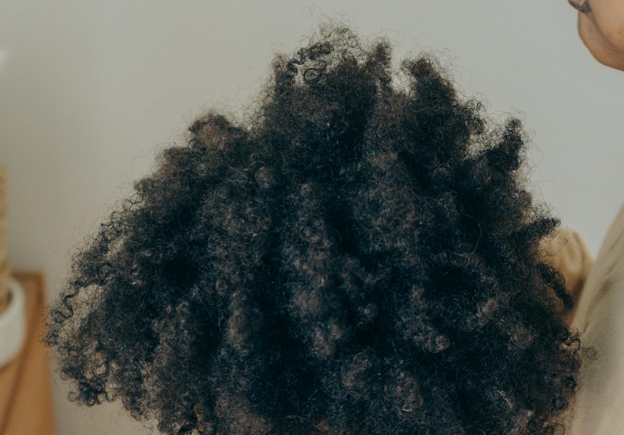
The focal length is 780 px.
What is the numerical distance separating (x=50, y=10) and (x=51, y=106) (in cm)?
13

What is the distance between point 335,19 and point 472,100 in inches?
20.7

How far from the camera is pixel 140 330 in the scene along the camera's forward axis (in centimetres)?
57

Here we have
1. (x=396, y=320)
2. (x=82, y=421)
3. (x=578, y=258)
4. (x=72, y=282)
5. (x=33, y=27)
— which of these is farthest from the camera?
(x=82, y=421)

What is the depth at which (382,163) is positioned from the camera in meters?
0.50

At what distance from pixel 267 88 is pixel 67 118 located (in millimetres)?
596

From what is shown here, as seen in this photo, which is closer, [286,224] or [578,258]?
[286,224]

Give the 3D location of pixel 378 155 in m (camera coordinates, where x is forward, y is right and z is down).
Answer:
(0.51, 0.04, -0.04)

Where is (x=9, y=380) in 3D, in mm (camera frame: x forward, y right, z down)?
(1078, -419, 227)

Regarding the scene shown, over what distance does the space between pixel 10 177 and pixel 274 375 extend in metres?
0.77

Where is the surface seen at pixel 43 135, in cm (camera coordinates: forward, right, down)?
(113, -38, -12)

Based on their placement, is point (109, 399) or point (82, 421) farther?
point (82, 421)

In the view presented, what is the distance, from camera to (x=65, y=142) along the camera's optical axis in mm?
1137

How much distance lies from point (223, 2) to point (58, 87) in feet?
0.85

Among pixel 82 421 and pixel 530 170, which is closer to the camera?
pixel 530 170

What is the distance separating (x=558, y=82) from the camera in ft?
3.67

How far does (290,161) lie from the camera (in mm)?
532

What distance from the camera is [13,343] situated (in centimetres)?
107

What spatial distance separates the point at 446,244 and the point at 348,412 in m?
0.13

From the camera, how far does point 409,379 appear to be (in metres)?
0.50

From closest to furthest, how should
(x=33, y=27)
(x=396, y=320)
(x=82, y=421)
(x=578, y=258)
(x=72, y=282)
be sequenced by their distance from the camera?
(x=396, y=320) → (x=72, y=282) → (x=578, y=258) → (x=33, y=27) → (x=82, y=421)

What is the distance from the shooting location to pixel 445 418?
0.52 meters

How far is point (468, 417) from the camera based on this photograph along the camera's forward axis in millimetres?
567
